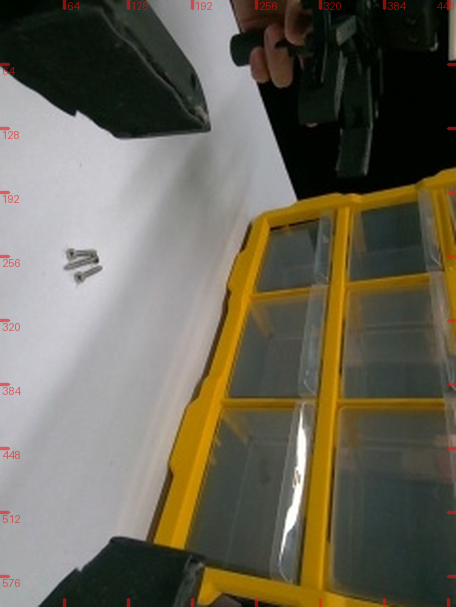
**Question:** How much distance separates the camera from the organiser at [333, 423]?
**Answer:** 289 millimetres

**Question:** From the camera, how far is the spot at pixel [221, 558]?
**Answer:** 263 millimetres

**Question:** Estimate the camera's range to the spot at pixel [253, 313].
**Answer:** 408 millimetres

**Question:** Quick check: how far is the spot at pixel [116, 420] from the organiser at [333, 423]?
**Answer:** 147 millimetres

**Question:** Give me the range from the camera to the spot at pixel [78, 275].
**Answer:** 251 millimetres

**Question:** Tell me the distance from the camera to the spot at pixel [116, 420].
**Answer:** 266 millimetres

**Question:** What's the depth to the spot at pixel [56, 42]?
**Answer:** 62 millimetres

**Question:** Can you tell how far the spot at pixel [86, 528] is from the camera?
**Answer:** 234 millimetres

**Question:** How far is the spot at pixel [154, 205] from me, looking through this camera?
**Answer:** 334 millimetres

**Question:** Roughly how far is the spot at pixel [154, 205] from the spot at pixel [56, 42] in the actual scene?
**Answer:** 277 millimetres

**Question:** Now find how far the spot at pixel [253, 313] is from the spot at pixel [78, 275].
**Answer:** 197 millimetres

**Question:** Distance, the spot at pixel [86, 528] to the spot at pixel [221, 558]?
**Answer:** 88 millimetres

